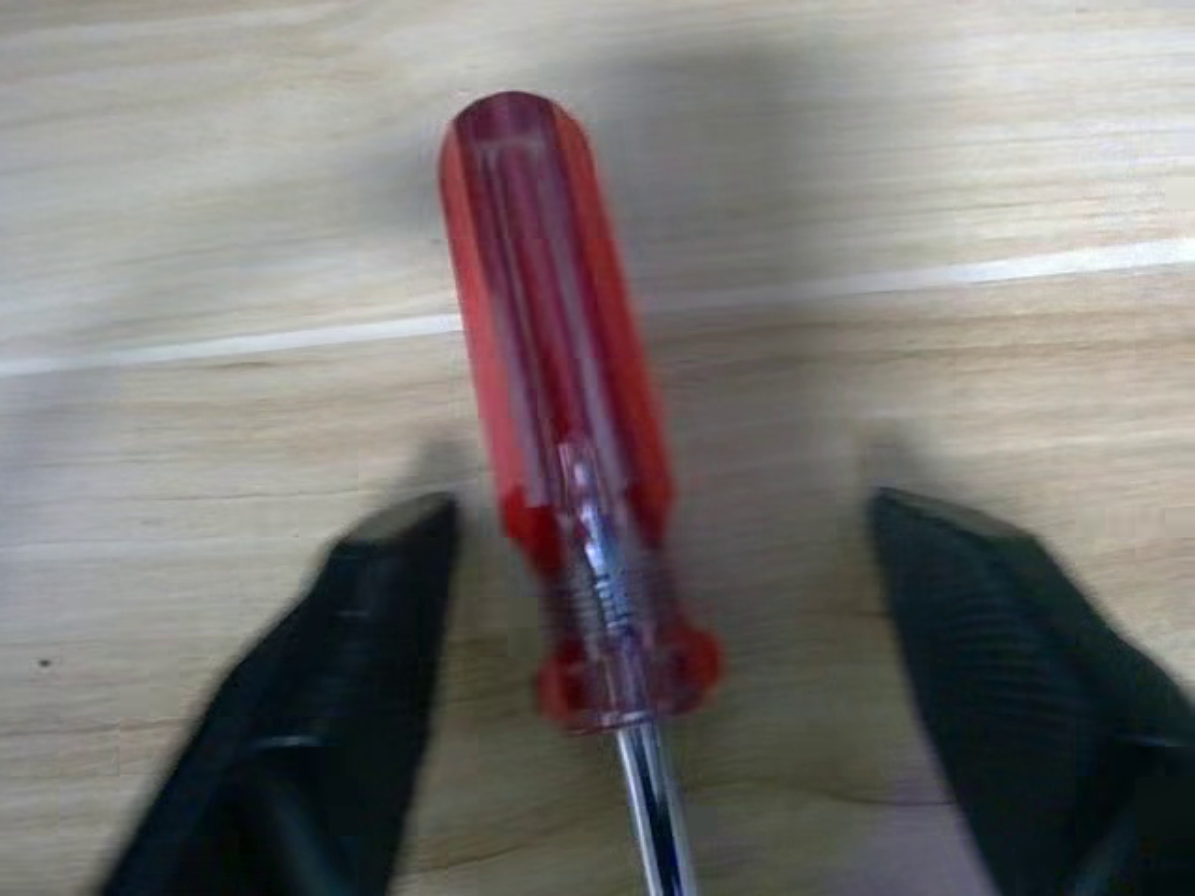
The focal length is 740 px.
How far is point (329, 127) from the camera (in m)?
0.133
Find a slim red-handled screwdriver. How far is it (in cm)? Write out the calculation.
Location: (566, 402)
Edge pixels: (501, 513), (669, 479)
Span in pixels = sqrt((669 - 501)^2 + (513 - 479)^2) = 171 px
True span ≈ 2.3 cm
Distance from the camera = focal length * true span / span in pixels = 740 * 2.3 / 171 = 10.0 cm
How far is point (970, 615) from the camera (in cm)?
7.3
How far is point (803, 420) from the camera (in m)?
0.112
